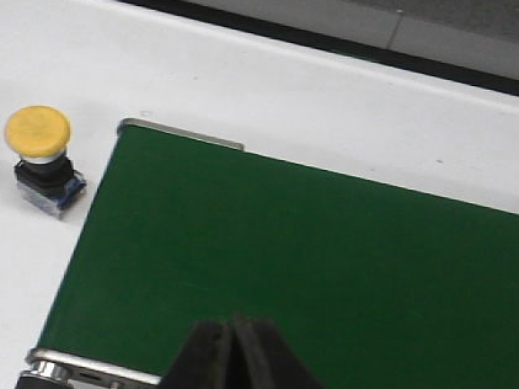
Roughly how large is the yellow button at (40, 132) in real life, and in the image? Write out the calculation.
Physical size ~ 3.7 cm
Edges: (5, 132), (69, 132)
Size in the image = 69 - 5 = 64 px
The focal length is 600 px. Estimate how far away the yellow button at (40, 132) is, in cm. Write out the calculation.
Distance = focal length * physical size / size in the image = 600 * 3.7 / 64 = 34.7 cm
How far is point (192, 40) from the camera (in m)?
0.52
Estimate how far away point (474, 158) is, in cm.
48.1
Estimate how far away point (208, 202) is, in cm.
35.3
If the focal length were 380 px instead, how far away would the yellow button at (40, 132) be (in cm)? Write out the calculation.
Distance = focal length * physical size / size in the image = 380 * 3.7 / 64 = 22.0 cm
